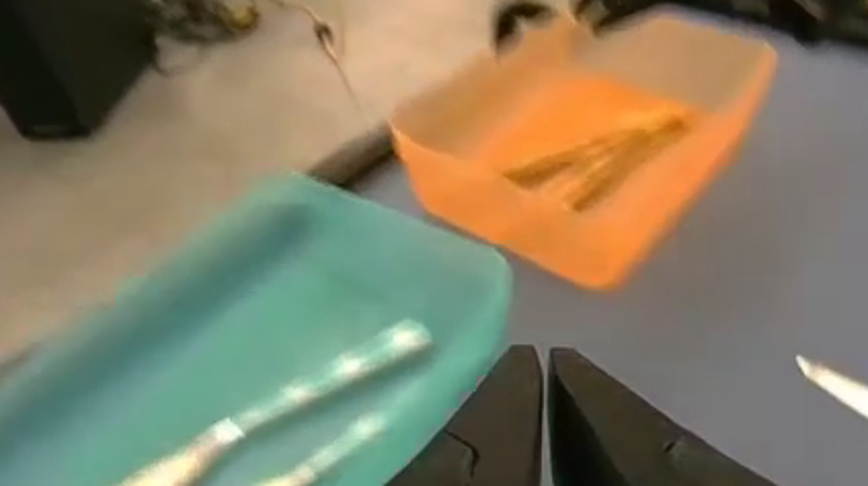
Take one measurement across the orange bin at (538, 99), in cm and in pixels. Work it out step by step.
Real size ≈ 20.5 cm
Edges: (465, 65), (708, 181)
Size in the image = sqrt((708 - 465)^2 + (181 - 65)^2) = 269 px
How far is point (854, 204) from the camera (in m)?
0.47
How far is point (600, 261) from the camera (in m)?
0.40
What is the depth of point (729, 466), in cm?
6.7
